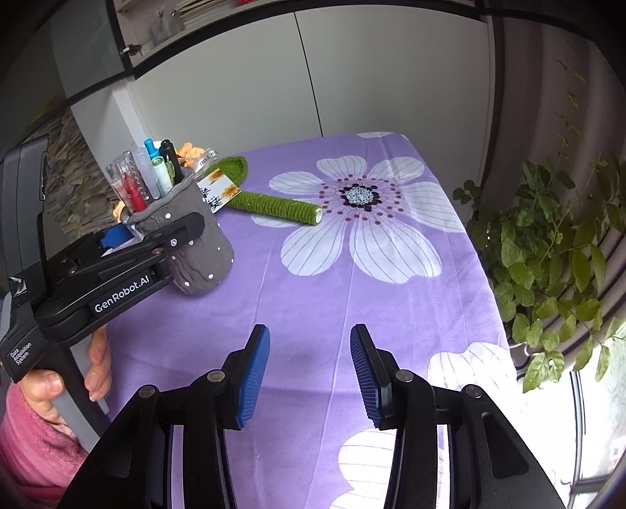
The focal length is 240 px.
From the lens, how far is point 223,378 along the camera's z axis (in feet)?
0.248

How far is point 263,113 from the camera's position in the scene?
1.835 feet

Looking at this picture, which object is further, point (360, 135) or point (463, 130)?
point (463, 130)

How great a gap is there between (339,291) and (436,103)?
647 millimetres

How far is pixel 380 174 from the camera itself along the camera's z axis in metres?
0.304

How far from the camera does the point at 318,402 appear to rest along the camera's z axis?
148mm

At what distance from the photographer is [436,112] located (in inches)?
20.18

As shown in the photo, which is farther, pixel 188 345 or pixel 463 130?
pixel 463 130

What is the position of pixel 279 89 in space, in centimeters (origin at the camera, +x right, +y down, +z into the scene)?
(-8.1, -46.7, 50.3)

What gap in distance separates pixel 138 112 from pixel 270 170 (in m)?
0.594

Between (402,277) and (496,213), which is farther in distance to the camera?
(496,213)

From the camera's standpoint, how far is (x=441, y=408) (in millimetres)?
64

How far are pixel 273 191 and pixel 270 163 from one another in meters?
0.102

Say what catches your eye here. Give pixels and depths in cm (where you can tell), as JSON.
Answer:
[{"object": "holder", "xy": [203, 255], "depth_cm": 19.1}, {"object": "leafy plant", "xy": [547, 251]}]

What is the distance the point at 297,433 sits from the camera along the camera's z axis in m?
0.136

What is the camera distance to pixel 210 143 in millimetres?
624

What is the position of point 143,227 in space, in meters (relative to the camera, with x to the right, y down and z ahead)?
(-0.125, -0.030, 0.146)

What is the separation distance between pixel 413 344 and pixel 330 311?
0.071m
